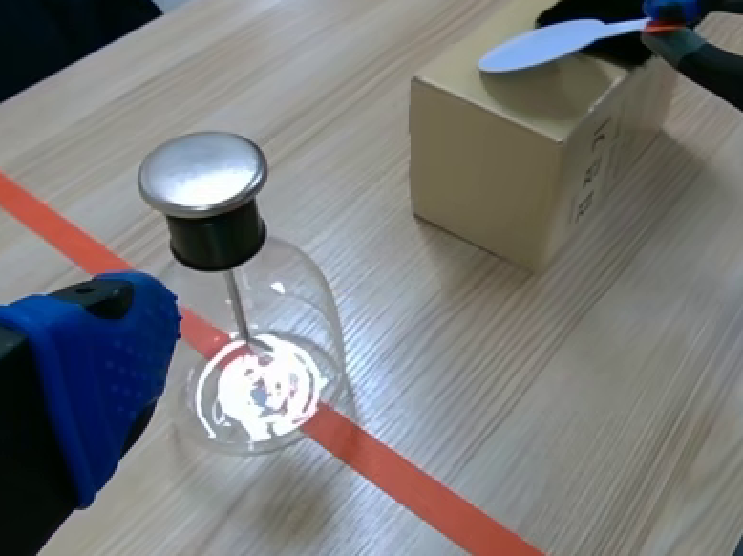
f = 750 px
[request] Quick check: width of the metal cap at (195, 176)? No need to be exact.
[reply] 48 mm
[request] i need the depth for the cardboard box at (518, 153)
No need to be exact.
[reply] 399 mm
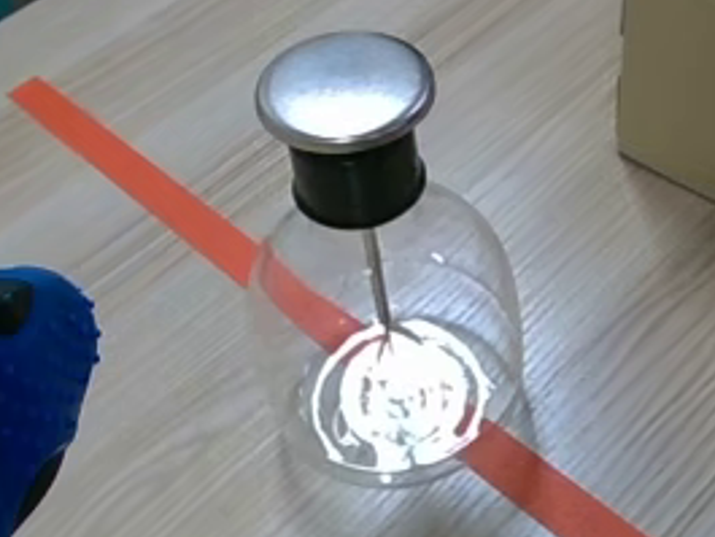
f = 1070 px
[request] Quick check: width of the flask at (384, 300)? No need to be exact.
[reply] 82 mm
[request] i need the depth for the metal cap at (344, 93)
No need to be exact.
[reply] 285 mm
